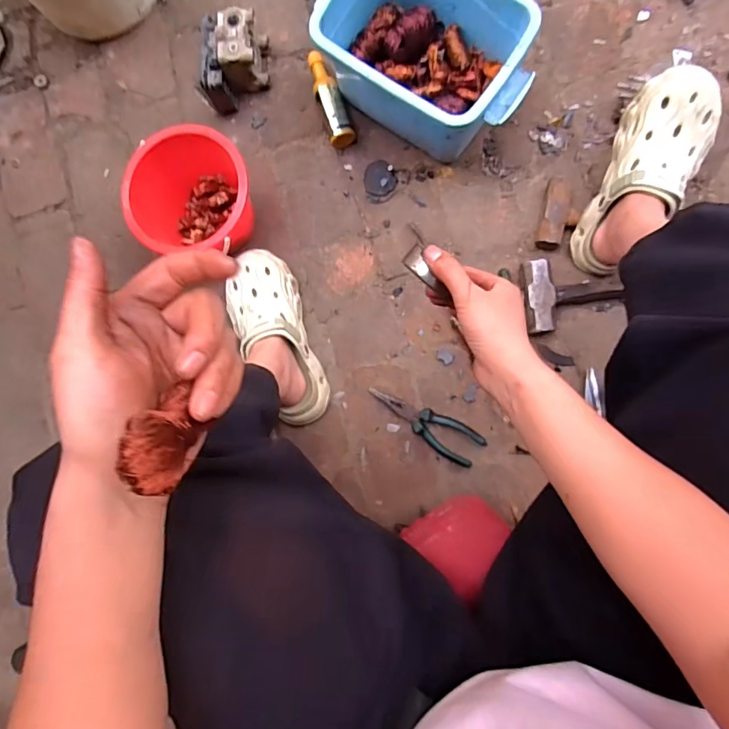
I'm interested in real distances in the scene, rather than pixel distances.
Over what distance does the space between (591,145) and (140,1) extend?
73.7cm

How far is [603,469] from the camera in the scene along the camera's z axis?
1.062 ft

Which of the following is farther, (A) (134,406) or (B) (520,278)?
(B) (520,278)

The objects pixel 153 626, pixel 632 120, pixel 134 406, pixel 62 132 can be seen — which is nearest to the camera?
pixel 134 406

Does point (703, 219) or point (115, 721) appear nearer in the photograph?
point (115, 721)

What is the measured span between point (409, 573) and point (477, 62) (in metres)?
0.688

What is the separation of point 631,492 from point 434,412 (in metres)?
0.443

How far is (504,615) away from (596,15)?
828mm

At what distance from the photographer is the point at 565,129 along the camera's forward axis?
733 millimetres

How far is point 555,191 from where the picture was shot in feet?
2.337

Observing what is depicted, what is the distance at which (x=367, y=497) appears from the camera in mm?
756

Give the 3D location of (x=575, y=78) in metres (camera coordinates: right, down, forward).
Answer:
(0.318, -0.432, 0.732)

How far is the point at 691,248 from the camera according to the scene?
1.380 feet

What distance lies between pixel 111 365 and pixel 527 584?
40.6 cm

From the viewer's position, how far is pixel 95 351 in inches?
8.85

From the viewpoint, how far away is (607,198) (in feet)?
2.063

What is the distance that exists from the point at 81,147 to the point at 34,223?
0.486 ft

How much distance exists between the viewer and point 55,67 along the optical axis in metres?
0.807

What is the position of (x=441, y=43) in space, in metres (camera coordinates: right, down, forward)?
(0.110, -0.454, 0.687)

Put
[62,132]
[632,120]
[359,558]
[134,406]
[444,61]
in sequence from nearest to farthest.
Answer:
[134,406] < [359,558] < [632,120] < [444,61] < [62,132]

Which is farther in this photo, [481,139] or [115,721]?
[481,139]

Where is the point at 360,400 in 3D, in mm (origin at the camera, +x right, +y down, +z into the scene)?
(-6, 57, 757)

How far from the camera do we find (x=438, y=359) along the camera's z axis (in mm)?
752
